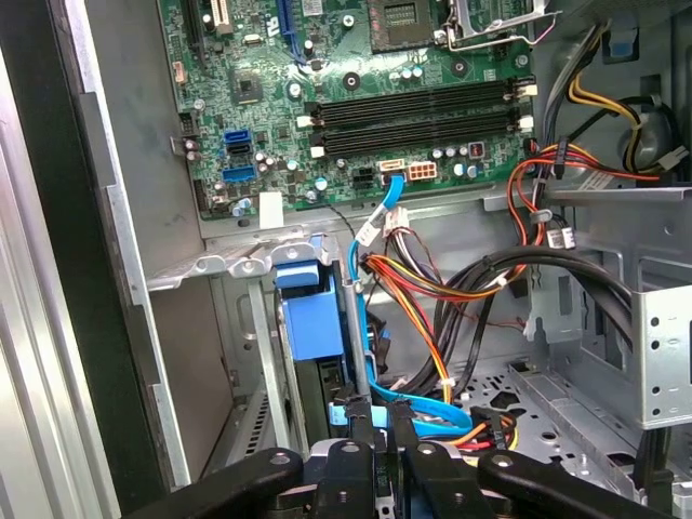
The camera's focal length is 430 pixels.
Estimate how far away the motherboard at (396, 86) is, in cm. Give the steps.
Real span ≈ 25.0 cm
Edges: (179, 111), (530, 72)
Apparent span = √((530 - 179)² + (111 - 72)²) = 353 px
Distance = focal length × real span / apparent span = 430 × 25.0 / 353 = 30.5 cm
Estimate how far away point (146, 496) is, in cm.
16.8
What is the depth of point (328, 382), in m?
0.19
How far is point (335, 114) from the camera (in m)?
0.30
